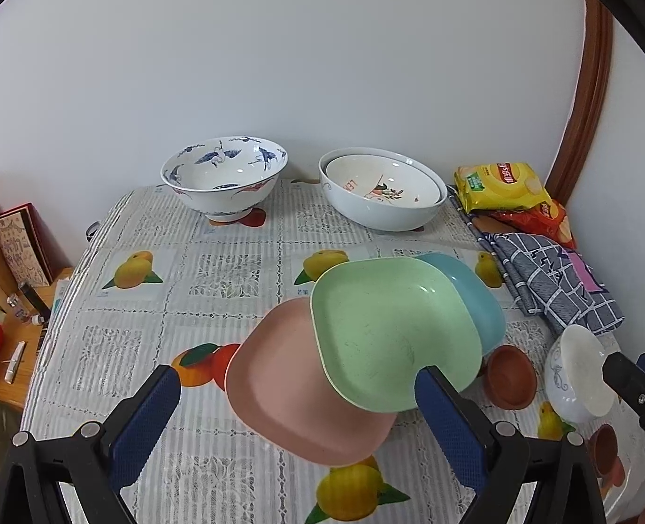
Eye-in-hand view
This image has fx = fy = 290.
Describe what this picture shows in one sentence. Bowls, colourful plates, small brown cups, snack packets and a folded cloth sit on a table with a fruit-and-newsprint cover, with dark gripper jaws in the foreground.
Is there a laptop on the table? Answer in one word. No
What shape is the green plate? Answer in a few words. A square with rounded corners
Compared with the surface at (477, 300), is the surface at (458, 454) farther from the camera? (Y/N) N
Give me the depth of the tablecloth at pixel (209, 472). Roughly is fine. Around 17 centimetres
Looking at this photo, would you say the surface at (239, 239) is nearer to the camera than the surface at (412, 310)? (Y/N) N
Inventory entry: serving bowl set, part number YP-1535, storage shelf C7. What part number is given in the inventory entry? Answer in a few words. YP-1535
